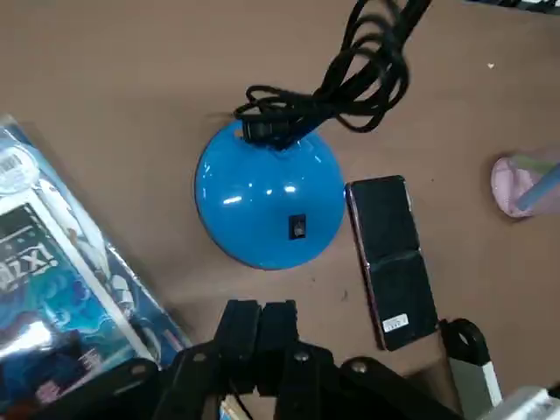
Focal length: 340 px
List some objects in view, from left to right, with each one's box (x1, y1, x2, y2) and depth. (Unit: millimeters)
- blue plastic package: [0, 116, 190, 413]; 221 mm
- blue desk lamp: [195, 0, 430, 270]; 301 mm
- black flip phone: [346, 176, 438, 350]; 336 mm

